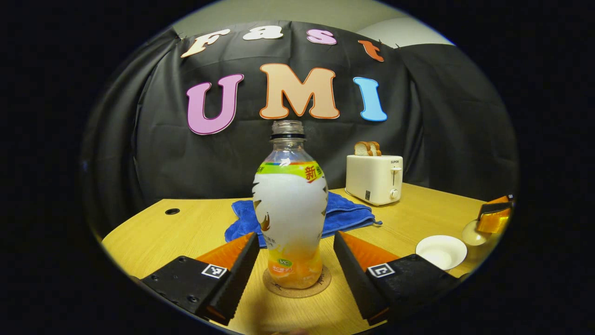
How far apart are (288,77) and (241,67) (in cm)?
22.1

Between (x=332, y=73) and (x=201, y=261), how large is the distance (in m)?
0.847

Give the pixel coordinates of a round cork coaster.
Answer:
(298, 293)

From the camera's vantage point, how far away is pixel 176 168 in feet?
1.505

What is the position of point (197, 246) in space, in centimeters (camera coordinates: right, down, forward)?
(-18.9, 16.3, 20.0)

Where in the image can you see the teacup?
[440,251]

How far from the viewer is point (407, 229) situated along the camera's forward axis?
227mm

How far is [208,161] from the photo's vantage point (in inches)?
19.75

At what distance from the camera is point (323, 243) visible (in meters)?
0.233

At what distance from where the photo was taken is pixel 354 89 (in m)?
0.629

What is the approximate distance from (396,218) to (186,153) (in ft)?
2.411

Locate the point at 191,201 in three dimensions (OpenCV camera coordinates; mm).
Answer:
(-398, 132, 447)

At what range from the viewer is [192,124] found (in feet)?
1.503

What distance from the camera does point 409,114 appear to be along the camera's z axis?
2.420ft

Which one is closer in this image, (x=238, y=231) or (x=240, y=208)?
(x=238, y=231)

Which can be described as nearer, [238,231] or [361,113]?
[238,231]

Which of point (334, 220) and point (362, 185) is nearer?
point (334, 220)

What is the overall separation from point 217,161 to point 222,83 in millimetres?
377

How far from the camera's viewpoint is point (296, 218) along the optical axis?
0.098m

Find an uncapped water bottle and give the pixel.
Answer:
[289,204]
